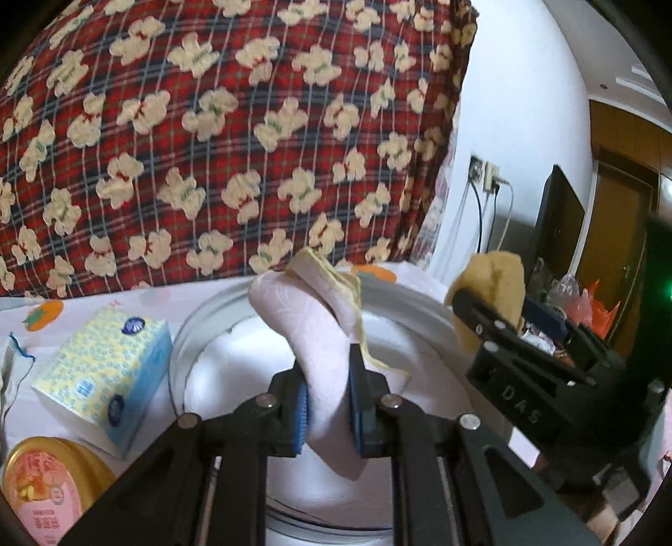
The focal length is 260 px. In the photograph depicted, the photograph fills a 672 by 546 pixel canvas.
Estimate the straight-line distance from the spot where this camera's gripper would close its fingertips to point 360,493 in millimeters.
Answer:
106

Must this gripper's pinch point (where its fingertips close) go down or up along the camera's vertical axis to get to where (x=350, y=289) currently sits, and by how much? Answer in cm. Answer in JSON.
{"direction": "up", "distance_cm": 3.4}

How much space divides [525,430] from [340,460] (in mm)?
78

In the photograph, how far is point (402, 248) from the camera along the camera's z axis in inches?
21.67

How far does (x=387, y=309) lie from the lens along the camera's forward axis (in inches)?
12.34

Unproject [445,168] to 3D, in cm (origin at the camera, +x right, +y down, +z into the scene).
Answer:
(23.8, -24.3, 44.4)

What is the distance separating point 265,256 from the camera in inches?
16.56

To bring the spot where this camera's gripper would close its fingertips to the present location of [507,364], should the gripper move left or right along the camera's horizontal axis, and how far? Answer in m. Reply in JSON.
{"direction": "right", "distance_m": 0.072}

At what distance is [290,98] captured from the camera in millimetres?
292

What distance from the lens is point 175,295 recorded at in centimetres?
33.8

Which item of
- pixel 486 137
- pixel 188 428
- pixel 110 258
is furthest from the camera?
pixel 486 137

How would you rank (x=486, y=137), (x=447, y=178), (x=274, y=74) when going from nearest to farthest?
(x=274, y=74), (x=447, y=178), (x=486, y=137)

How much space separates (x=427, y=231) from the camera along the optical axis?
51.4 cm

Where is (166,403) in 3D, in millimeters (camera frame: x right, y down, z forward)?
(-142, 102, 175)

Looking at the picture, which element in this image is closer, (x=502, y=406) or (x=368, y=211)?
(x=502, y=406)

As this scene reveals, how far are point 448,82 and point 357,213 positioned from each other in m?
0.361

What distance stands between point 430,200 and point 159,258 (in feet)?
1.668

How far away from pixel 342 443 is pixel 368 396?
2.6cm

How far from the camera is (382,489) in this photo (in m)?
0.134

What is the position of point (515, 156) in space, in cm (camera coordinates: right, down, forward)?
(63.9, -45.1, 62.1)

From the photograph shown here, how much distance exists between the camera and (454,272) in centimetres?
71.1

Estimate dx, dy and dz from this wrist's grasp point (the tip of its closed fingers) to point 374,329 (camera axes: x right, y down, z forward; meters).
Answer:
(0.056, 0.016, 0.176)

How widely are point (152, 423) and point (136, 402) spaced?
2.4 cm

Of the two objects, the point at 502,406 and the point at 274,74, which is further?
the point at 274,74

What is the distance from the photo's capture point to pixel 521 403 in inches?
2.83

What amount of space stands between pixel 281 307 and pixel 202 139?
300 millimetres

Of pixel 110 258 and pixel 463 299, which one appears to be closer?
pixel 463 299
